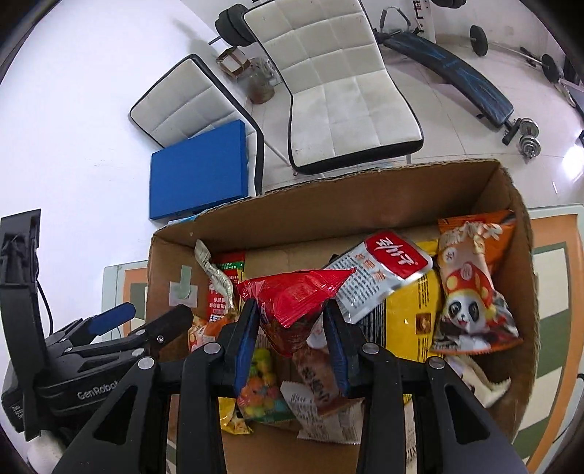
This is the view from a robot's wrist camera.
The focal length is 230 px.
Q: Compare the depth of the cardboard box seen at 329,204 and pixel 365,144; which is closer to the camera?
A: cardboard box seen at 329,204
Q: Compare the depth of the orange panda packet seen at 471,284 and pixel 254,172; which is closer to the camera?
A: orange panda packet seen at 471,284
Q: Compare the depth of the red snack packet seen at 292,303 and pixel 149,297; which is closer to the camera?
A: red snack packet seen at 292,303
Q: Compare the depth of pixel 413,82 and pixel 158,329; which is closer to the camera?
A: pixel 158,329
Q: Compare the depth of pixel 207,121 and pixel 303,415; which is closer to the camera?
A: pixel 303,415
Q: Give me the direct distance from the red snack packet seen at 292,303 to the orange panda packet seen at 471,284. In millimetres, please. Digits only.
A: 116
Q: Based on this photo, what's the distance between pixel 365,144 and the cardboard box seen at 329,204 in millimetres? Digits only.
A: 507
